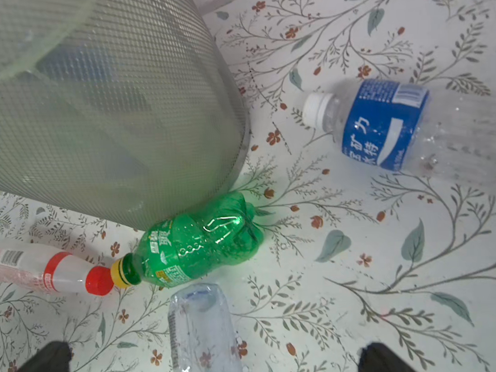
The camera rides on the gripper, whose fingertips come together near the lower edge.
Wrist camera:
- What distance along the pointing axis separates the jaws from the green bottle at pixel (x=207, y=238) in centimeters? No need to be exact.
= 17
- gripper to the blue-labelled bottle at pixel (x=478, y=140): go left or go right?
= right
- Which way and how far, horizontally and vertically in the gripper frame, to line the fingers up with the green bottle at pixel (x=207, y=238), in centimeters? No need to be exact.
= left 1 and down 7
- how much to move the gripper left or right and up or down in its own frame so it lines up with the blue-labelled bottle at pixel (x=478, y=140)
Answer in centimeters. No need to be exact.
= right 17 and up 3
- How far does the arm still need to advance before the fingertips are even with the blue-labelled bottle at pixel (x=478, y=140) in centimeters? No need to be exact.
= 13
